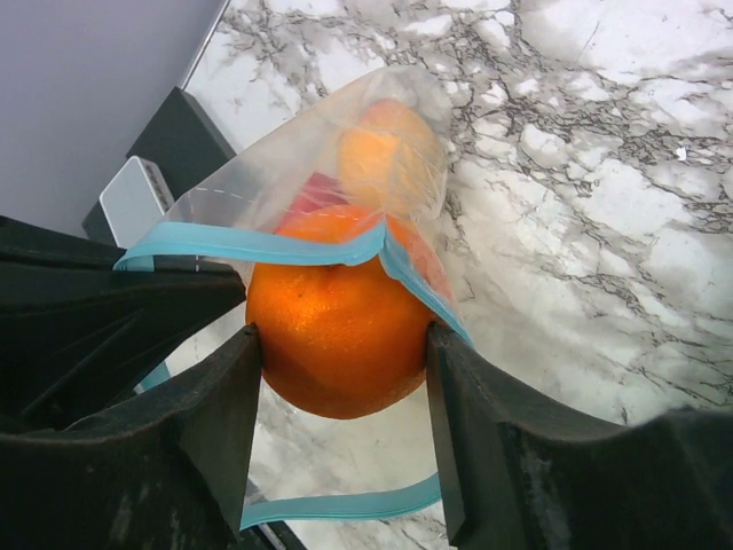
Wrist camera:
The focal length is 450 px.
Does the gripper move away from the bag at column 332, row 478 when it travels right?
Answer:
yes
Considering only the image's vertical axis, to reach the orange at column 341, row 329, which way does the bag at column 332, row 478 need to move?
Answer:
up
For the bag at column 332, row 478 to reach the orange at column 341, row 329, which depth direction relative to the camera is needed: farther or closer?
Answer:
closer
